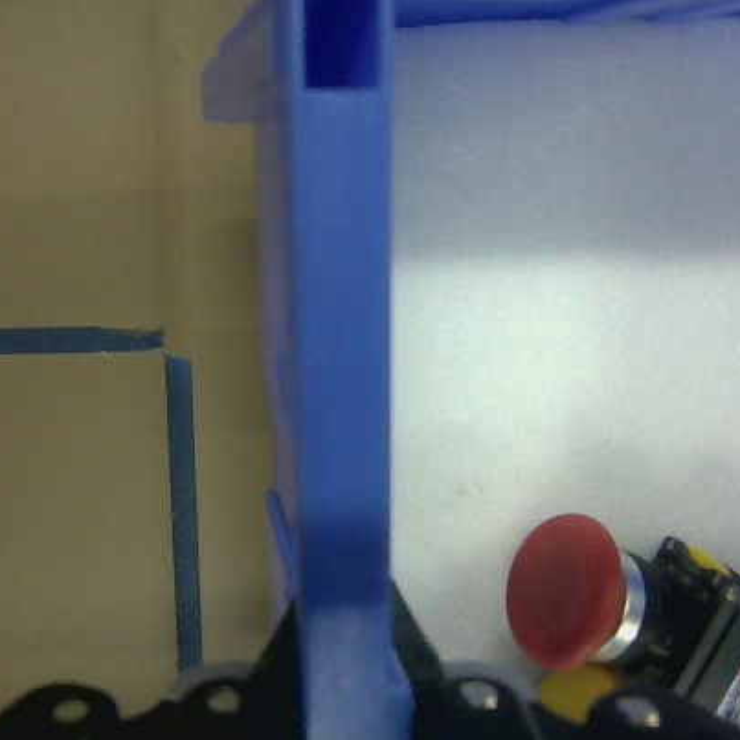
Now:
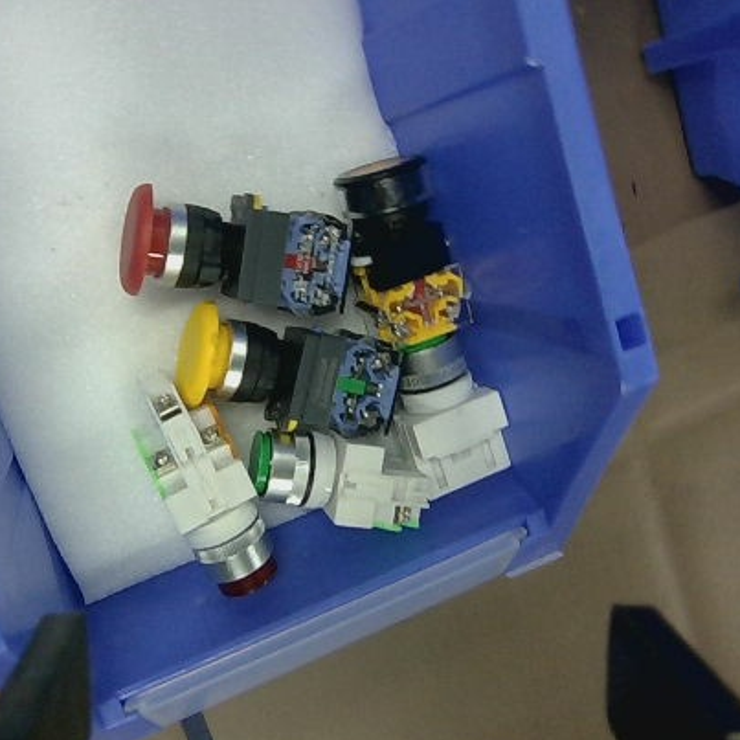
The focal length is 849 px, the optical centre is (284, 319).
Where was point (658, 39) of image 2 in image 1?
out of view
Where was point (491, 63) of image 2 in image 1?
out of view
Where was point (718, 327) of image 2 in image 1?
out of view
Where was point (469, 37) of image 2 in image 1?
out of view
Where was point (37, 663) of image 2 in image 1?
on the gripper
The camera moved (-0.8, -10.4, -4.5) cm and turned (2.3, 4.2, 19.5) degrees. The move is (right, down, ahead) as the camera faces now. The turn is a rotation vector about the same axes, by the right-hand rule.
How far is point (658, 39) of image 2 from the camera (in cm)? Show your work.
Same point in image 1: out of view, so can't triangulate
Depth by eye ≈ 37.8 cm
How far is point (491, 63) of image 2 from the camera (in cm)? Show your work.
Same point in image 1: out of view, so can't triangulate
Depth by eye ≈ 24.3 cm
